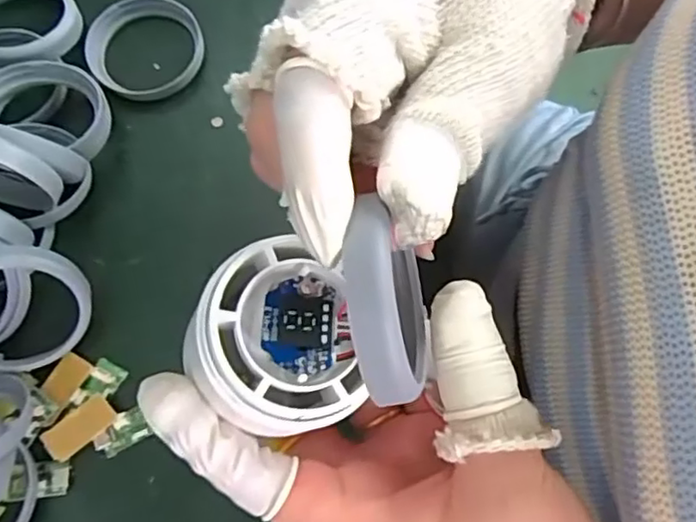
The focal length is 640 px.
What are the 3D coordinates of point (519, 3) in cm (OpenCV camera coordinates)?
(4.9, -7.3, 17.3)

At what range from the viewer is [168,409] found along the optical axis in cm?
19.8

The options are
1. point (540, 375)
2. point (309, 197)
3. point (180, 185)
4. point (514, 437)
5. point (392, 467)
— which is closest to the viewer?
point (309, 197)

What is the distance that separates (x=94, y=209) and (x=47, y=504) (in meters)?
0.136

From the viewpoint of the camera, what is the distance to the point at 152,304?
0.321 m

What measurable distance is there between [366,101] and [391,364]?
0.224 feet

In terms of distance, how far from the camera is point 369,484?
0.202 m

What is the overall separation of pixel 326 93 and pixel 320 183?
2.3 centimetres

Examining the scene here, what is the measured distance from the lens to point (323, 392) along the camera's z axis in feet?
0.612

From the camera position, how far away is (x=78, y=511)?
0.291 meters

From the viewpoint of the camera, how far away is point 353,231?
0.157 meters

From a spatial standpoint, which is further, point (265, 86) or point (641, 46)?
point (641, 46)

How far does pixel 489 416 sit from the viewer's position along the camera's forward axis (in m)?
0.186

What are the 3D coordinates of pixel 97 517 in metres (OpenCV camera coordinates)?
(-0.106, 0.110, 0.291)

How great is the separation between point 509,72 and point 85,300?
217mm

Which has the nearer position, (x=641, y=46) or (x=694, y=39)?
(x=694, y=39)

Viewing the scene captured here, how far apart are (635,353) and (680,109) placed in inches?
3.13

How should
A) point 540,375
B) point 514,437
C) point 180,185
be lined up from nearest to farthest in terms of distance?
point 514,437 → point 540,375 → point 180,185

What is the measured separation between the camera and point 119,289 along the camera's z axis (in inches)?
12.68

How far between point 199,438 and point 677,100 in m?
0.182

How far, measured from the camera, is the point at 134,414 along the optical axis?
303mm

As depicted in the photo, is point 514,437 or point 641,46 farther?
point 641,46

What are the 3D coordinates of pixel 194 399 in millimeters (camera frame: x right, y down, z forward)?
(-46, 41, 200)
